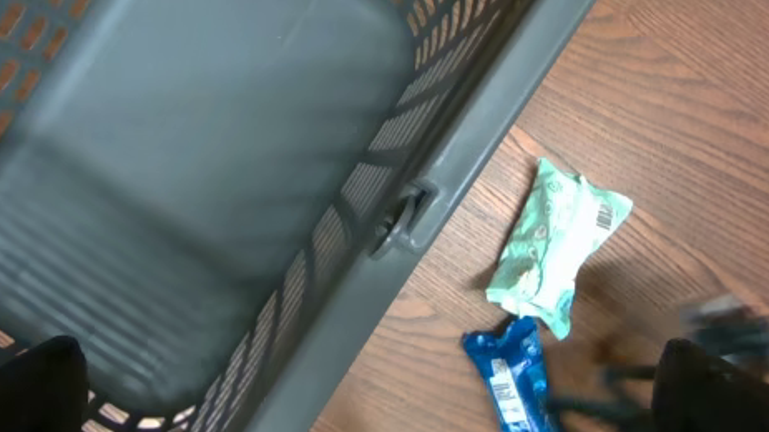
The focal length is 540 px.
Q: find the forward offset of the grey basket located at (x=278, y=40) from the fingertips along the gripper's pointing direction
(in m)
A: Around 0.351 metres.
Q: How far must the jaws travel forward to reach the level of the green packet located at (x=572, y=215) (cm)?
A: Around 28.0 centimetres.
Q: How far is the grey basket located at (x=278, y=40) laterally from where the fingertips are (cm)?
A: 6.6 centimetres to the left.
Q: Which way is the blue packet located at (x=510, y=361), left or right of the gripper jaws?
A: Right.
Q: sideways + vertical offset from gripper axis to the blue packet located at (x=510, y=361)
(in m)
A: 0.113 metres to the right / 0.235 metres down.
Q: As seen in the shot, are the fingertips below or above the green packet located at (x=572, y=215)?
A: Below.
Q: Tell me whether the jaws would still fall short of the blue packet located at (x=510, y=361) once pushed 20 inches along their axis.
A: Nope.
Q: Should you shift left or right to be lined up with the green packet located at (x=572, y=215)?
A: Right.
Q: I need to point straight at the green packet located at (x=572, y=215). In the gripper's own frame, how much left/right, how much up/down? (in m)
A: 0.156 metres to the right / 0.130 metres down.
